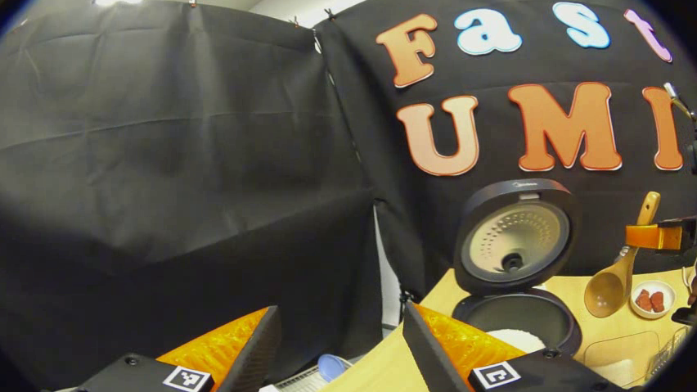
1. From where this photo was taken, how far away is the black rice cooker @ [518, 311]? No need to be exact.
40 cm
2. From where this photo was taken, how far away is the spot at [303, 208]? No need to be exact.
87 cm
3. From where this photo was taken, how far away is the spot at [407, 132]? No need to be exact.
101 cm
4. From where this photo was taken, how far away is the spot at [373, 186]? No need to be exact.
121 cm
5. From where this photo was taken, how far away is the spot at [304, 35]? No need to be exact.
106 cm
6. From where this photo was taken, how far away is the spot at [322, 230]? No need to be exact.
94 cm
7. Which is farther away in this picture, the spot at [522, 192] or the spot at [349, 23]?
the spot at [349, 23]
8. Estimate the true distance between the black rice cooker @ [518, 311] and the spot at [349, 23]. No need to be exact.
142 cm
